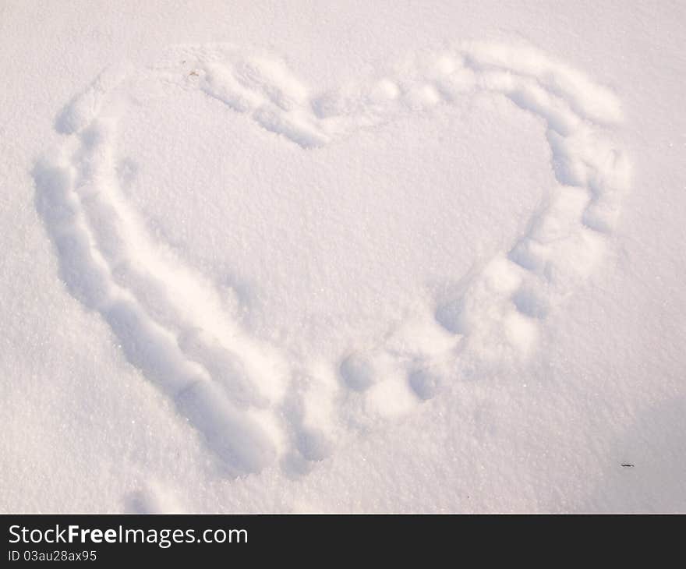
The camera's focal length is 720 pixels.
The segment joining the heart shape drawn in snow seen at (x=365, y=379) and pixel (x=464, y=108) has a length of 84 centimeters.
The camera is separated from pixel (x=235, y=166) by 194 centimeters.
The heart shape drawn in snow seen at (x=365, y=379) lies at roughly 170 centimeters from the camera.
By my estimate, pixel (x=38, y=238) is 182 centimeters from the camera.
From the viewpoint of this photo, pixel (x=171, y=203) is 189 centimeters away.
Along the camera's viewing axis, pixel (x=464, y=108) is 202 centimeters out.
